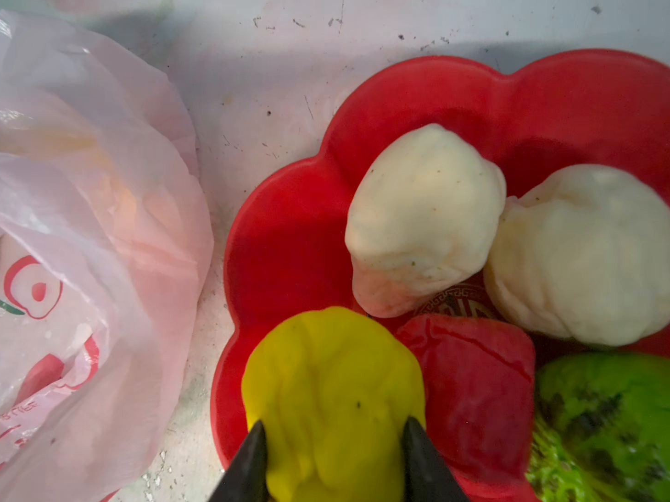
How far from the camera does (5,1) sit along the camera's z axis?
0.855 feet

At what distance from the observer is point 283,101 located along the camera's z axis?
20.9 cm

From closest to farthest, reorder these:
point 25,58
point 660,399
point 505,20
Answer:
point 660,399 < point 25,58 < point 505,20

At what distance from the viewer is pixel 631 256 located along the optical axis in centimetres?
10.7

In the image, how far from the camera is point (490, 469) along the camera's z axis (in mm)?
109

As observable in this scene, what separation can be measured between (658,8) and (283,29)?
217mm

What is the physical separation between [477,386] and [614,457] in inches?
1.70

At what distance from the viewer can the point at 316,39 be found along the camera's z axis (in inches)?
8.22

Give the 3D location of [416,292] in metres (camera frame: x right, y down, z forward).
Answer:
(0.037, 0.018, 0.140)

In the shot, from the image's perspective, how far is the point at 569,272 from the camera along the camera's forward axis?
113 mm

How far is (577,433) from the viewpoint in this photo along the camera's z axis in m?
0.109

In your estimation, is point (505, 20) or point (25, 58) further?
point (505, 20)

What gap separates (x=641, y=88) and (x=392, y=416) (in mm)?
154

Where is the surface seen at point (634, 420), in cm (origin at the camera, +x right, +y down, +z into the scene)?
(9.7, 5.1, 10.0)

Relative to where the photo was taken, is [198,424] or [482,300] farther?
[198,424]

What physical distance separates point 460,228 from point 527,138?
2.62 inches

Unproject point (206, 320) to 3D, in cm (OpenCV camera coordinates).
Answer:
(-8.6, 4.4, 20.5)

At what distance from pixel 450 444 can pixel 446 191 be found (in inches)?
3.42

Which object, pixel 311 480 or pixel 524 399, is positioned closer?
pixel 311 480

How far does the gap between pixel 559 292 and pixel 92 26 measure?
1.147ft

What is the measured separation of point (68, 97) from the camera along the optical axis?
13.9 cm

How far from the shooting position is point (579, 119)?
138 mm

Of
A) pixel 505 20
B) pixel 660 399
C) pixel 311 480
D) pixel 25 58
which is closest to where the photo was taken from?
pixel 311 480
